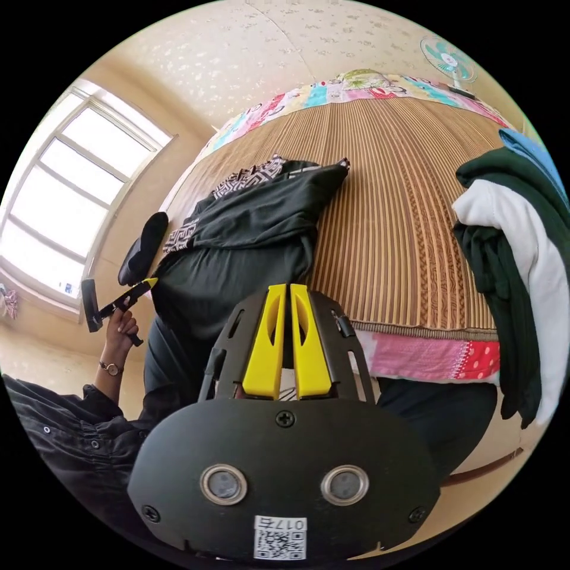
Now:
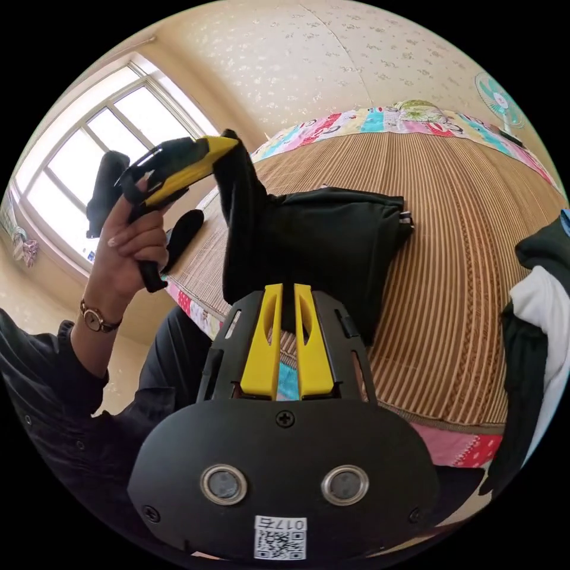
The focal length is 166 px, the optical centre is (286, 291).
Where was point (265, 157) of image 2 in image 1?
[216, 148]
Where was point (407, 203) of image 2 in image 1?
[349, 161]
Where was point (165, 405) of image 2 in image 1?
[172, 402]
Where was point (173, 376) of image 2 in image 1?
[173, 370]
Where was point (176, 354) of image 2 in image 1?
[170, 348]
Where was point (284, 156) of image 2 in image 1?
[234, 143]
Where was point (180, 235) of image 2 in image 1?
[149, 240]
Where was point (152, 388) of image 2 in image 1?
[156, 389]
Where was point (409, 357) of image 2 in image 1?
[371, 278]
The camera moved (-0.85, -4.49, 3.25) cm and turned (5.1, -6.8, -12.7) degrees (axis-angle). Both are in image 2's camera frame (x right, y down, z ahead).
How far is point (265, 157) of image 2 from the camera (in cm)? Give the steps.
Match in image 1: (216, 148)
Lens distortion: too large to triangulate
Depth ≈ 84.5 cm
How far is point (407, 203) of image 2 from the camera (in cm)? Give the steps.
Match in image 1: (349, 161)
Lens distortion: too large to triangulate
Depth ≈ 23.6 cm
